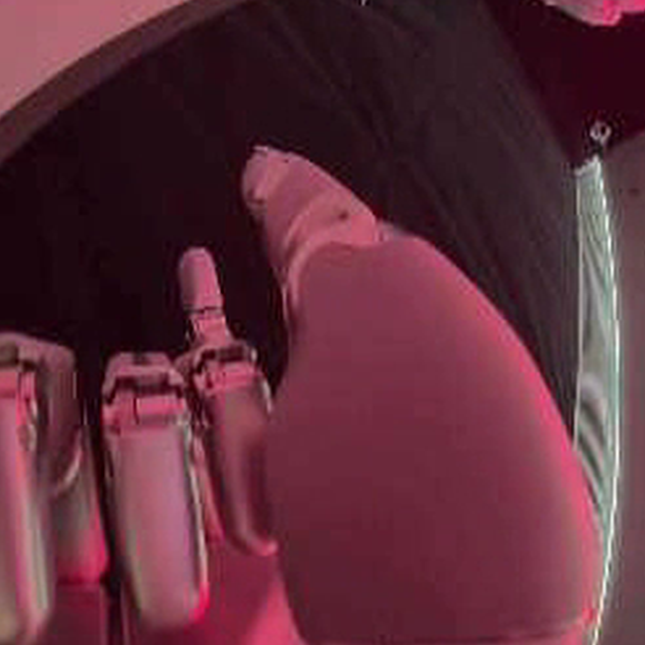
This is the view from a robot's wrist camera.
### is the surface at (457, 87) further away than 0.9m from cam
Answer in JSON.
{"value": true}

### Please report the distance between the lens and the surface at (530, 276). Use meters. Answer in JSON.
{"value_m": 1.405}

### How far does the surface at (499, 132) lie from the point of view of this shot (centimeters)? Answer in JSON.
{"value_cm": 149.3}

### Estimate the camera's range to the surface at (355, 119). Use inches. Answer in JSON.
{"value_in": 36.3}

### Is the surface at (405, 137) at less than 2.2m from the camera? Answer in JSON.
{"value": true}

